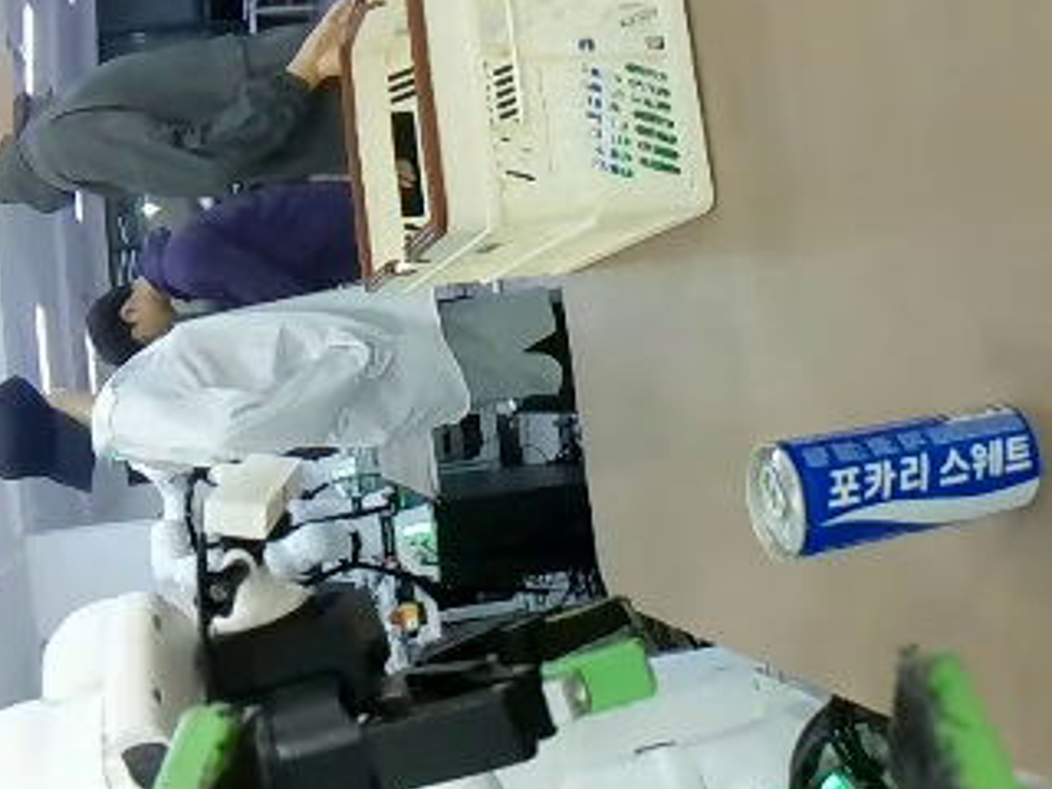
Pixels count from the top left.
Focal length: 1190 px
ok so the basket and the can, which one is further away from the camera in this shot
(A) the can (B) the basket
(B)

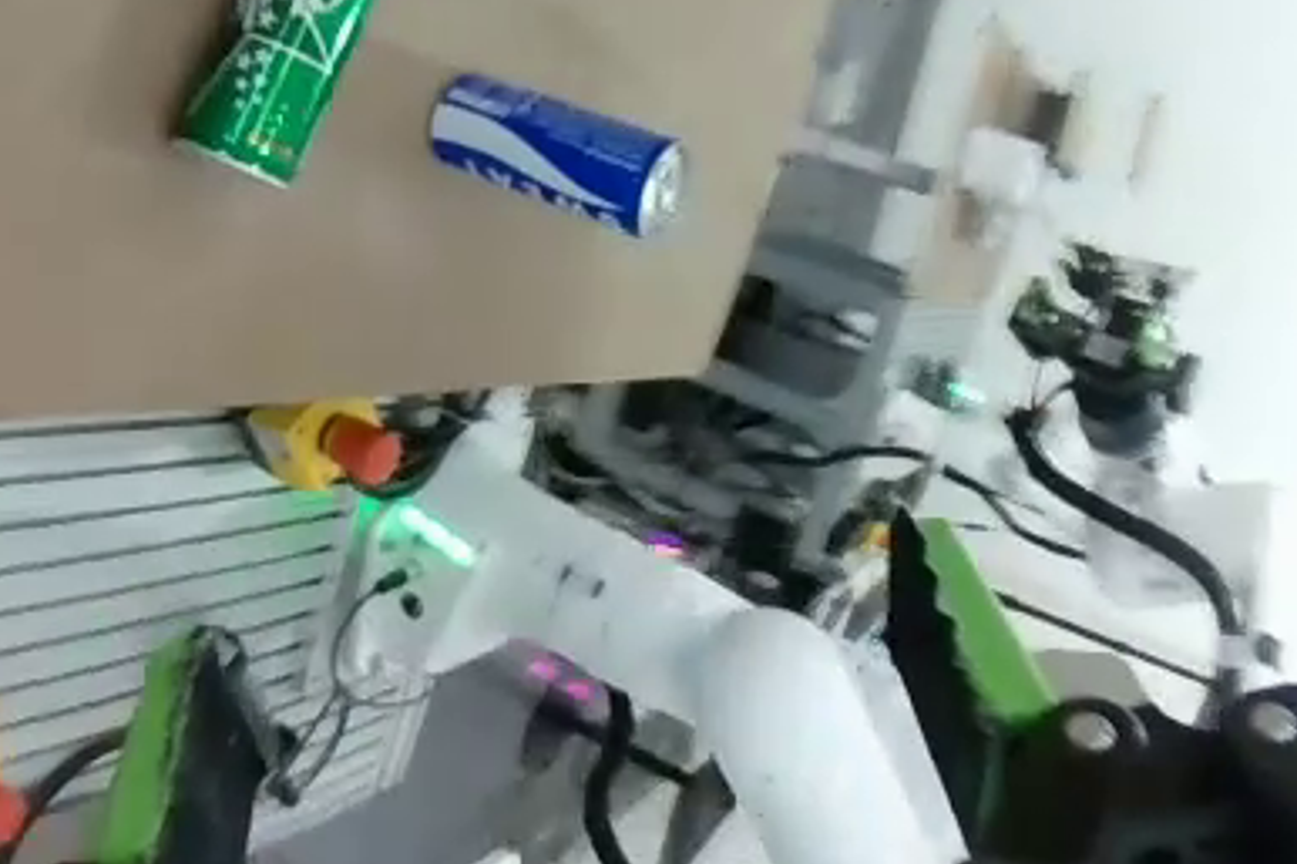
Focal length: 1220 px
ok so the green can seen at x=297, y=25 and the blue can seen at x=559, y=156, which one is further away from the camera in this shot
(A) the green can (B) the blue can
(B)

